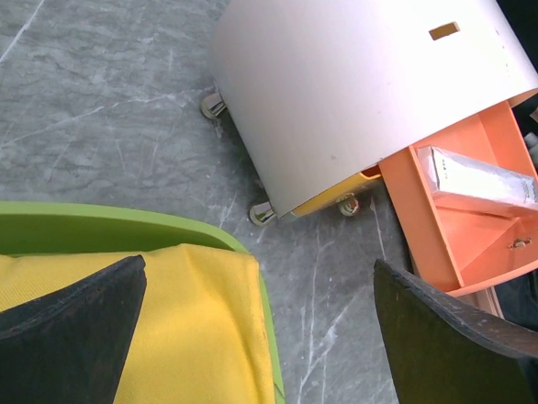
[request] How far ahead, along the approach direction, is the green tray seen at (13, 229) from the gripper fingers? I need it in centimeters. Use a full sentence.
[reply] Along the tool axis, the green tray seen at (13, 229) sits beyond the tool tip by 6.3 centimeters.
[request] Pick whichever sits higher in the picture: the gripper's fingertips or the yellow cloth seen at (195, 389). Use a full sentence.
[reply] The gripper's fingertips are higher in the picture.
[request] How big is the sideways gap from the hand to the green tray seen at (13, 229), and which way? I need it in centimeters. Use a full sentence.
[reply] Seen from the wrist camera, the green tray seen at (13, 229) is offset from the fingertips by 15.1 centimeters to the left.
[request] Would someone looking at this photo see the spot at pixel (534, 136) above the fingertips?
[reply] Yes.
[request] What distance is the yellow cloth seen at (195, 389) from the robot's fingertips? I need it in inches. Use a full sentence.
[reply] The Euclidean distance from the gripper fingertips to the yellow cloth seen at (195, 389) is 5.9 inches.
